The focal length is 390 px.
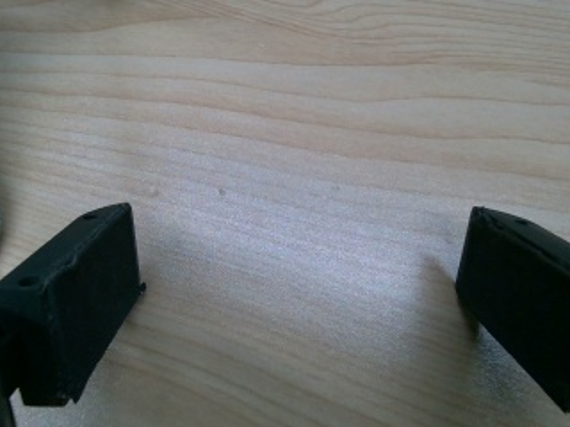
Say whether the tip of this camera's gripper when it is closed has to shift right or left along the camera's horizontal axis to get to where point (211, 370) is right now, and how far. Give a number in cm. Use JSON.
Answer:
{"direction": "left", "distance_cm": 2.0}

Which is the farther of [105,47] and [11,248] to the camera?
[105,47]

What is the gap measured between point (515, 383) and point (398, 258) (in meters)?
0.038

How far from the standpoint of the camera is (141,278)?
0.324 ft

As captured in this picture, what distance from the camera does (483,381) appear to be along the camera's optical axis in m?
0.092

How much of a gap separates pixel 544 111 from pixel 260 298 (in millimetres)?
112

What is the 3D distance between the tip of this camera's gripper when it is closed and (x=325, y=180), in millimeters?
19

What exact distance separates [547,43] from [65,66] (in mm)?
175

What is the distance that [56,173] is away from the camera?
0.112m

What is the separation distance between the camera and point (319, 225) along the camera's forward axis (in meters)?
0.108

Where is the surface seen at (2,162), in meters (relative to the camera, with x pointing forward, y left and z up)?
(0.112, 0.086, 0.015)

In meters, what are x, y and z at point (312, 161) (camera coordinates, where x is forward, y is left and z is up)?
(0.118, -0.008, 0.016)

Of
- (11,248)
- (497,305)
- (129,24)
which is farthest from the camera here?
(129,24)

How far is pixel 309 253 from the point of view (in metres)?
0.104

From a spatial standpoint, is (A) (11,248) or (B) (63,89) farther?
(B) (63,89)

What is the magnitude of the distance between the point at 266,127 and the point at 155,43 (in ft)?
0.182

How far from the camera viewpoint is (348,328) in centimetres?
9.6

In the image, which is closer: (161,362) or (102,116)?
(161,362)

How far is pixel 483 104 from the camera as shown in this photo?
5.19 inches

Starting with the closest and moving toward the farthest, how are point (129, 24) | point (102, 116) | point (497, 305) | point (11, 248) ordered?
1. point (497, 305)
2. point (11, 248)
3. point (102, 116)
4. point (129, 24)

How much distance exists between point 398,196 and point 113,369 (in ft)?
0.288

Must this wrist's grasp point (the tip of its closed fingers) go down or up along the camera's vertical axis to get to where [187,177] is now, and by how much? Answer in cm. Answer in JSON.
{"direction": "up", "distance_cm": 1.7}

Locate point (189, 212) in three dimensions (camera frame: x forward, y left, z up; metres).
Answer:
(0.108, 0.027, 0.000)

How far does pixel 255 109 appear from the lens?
0.126 metres

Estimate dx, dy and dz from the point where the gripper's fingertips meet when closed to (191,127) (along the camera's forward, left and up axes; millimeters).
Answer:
(9, 33, 34)

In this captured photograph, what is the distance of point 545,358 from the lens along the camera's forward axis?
0.228 feet

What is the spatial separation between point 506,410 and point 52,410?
4.01 inches
